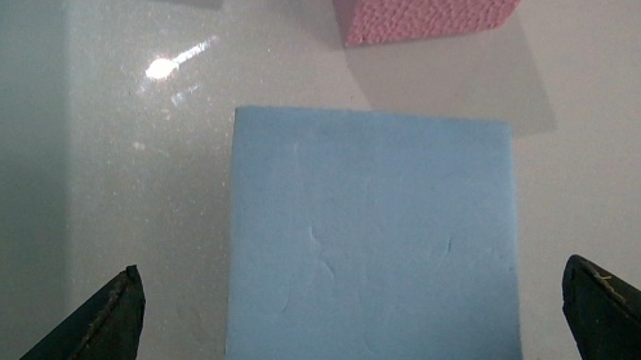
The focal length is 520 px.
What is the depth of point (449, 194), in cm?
10.0
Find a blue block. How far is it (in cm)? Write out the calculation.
Pixel: (373, 225)
Endpoints: (231, 266), (517, 279)
Size in the image = √((517 − 231)² + (279 − 266)²) = 286 px
Physical size ≈ 5.3 cm
Depth = focal length × physical size / size in the image = 520 × 5.3 / 286 = 9.6 cm
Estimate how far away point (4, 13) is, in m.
0.181
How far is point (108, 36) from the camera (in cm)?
18.0
